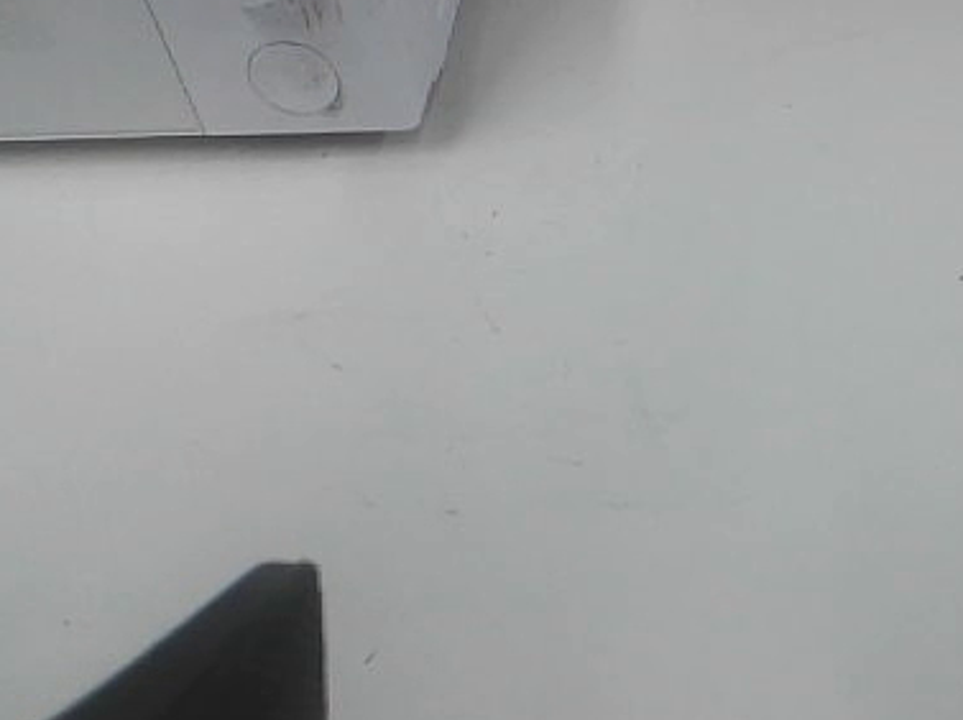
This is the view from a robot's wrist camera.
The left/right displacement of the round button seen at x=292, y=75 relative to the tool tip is 14 cm to the left.
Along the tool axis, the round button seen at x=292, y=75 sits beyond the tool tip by 42 cm.
